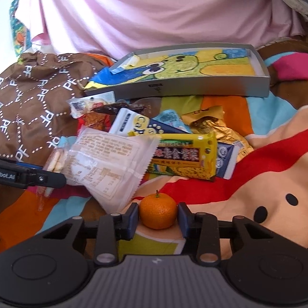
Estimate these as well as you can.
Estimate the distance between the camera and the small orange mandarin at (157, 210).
Its depth is about 5.1 inches.
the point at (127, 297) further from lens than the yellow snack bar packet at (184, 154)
No.
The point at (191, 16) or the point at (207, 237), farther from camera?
The point at (191, 16), I'd say.
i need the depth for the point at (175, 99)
About 11.2 inches from the camera.
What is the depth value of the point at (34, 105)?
I'd say 12.5 inches.
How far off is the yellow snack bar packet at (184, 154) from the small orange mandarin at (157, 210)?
roughly 3.4 inches
